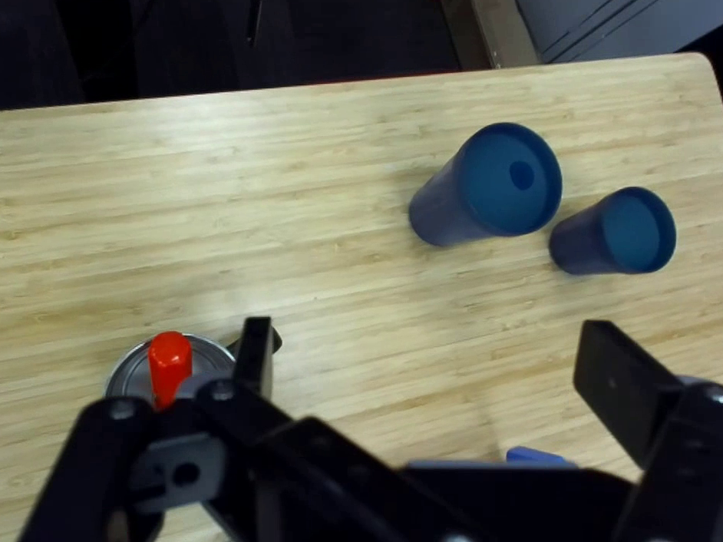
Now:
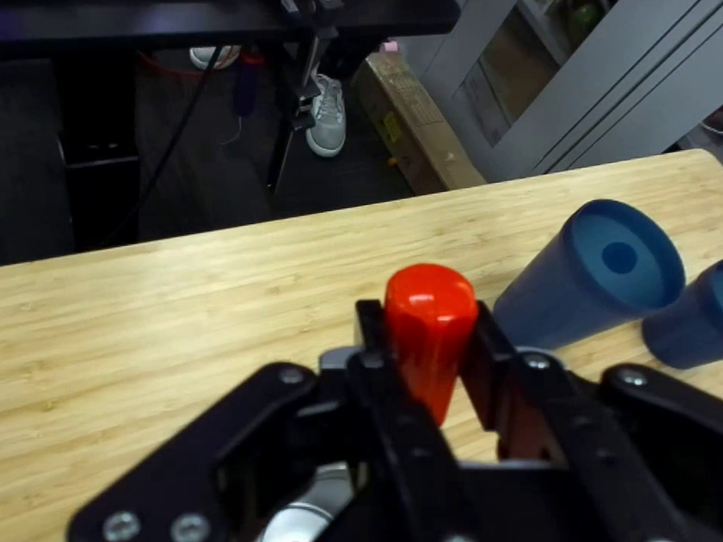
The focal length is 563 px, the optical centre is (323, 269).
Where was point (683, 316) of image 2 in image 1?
[578, 232]
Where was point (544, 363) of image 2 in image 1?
on the gripper
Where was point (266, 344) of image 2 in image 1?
[198, 206]
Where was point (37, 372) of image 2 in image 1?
[4, 207]
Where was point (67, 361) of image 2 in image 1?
[29, 202]
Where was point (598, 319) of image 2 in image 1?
[475, 230]
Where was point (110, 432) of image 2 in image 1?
[60, 262]
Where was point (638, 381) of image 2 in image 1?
on the gripper
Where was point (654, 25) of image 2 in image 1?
out of view
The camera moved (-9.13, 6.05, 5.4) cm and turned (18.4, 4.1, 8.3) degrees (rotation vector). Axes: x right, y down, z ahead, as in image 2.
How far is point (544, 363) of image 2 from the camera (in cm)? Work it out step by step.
Same point in image 1: it moves with the camera, so can't triangulate
Depth ≈ 12.8 cm
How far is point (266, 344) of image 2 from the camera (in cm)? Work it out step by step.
Same point in image 1: (198, 206)
Lens distortion: small
With the camera's turn undone = (198, 206) rotated by (-18.4, -4.1, -8.3) degrees = (157, 412)
Shift in x = 157 − 266 = -109 px
Pixels from centre = 157 − 323 = -166 px
Depth = (focal length × move right − pixels from centre × move ahead) / shift = (563 × (-9.13) − (-166) × 5.4) / (-109) = (-5140.19 − (-896.4)) / (-109) = -4243.79 / (-109) = 38.9 cm
